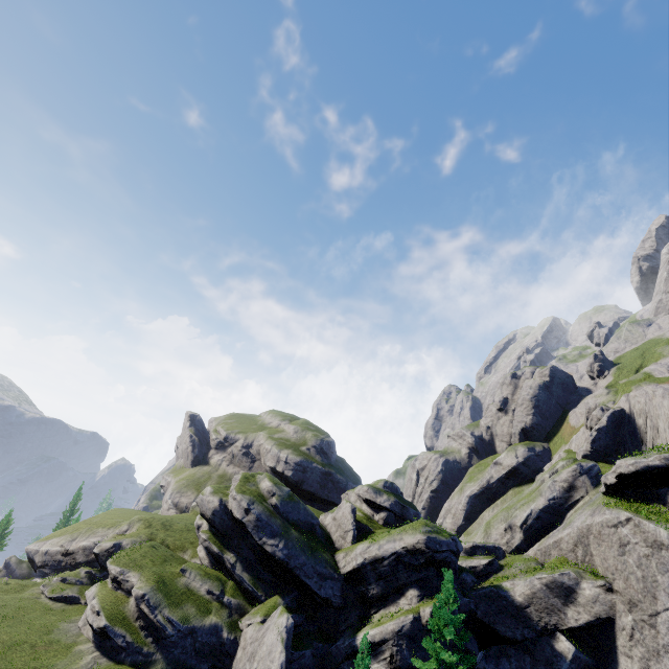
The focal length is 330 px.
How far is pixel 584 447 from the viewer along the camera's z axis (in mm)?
51281

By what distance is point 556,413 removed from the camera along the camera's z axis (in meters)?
73.6

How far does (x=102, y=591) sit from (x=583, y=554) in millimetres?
45032

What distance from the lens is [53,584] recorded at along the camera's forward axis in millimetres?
34969

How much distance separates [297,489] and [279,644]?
3366 centimetres

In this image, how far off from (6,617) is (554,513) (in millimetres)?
58139

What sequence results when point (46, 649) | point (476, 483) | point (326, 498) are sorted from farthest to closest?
point (476, 483)
point (326, 498)
point (46, 649)

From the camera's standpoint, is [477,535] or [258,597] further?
[477,535]

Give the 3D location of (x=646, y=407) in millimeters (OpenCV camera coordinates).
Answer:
(48710, 11341, 52219)

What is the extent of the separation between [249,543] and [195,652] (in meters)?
8.90

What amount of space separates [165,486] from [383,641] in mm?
53929

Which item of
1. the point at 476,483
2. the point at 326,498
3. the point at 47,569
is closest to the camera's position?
the point at 47,569

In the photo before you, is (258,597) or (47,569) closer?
(258,597)

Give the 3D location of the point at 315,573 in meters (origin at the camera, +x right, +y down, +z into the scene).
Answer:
(-1.84, 22.76, 31.88)

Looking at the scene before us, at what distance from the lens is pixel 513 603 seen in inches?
1210

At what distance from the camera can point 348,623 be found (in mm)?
31125

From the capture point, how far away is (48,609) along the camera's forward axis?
31.6m

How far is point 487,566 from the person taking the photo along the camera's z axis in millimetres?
35281

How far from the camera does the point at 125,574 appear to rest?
31.1m

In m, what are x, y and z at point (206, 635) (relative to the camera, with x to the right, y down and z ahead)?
(-10.85, 25.47, 28.34)

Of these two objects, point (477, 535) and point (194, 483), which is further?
point (194, 483)

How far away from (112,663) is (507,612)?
33313 millimetres

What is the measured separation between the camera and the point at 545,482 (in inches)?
1805
